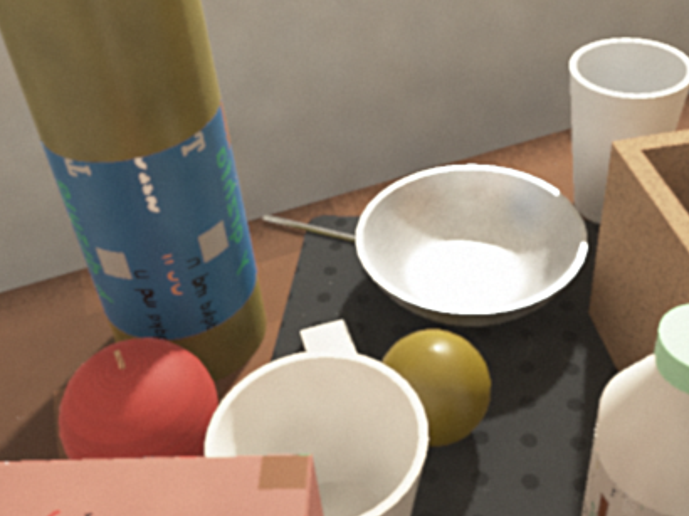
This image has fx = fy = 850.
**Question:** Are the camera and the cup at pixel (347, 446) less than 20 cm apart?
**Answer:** no

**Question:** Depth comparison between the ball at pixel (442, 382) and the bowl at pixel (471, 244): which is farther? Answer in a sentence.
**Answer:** Out of the ball at pixel (442, 382) and the bowl at pixel (471, 244), the one further from the camera is the bowl.

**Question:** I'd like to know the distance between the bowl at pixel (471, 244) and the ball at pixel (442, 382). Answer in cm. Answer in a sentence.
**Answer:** Measured in 3D, the distance from the bowl at pixel (471, 244) to the ball at pixel (442, 382) is 16.1 cm.

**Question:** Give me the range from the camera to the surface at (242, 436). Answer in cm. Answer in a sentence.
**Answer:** The range from the camera to the surface at (242, 436) is 37.4 cm.

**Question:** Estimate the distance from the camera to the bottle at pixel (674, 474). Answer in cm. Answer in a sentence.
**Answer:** The bottle at pixel (674, 474) is at a depth of 28.6 cm.

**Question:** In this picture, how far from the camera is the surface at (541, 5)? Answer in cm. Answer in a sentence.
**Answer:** Relative to the camera, the surface at (541, 5) sits at a depth of 84.8 cm.

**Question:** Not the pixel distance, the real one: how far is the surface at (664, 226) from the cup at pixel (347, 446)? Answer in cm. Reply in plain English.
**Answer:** Straight-line distance, the surface at (664, 226) to the cup at pixel (347, 446): 17.7 cm.

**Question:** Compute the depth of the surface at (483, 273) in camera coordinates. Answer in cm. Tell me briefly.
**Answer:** The surface at (483, 273) is at a depth of 52.0 cm.

